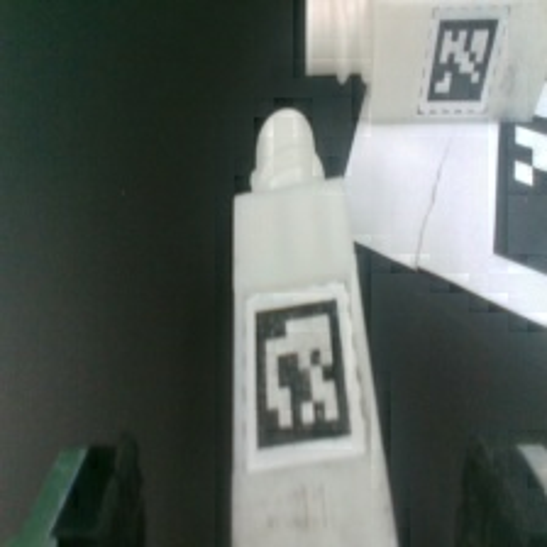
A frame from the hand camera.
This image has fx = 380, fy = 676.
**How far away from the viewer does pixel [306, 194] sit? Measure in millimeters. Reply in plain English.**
It's 103 millimetres away.

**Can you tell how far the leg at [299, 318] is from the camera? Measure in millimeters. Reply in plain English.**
Roughly 89 millimetres.

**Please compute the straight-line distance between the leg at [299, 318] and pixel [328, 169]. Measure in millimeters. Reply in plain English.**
About 67 millimetres, straight-line.

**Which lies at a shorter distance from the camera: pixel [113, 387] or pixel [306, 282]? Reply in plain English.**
pixel [306, 282]

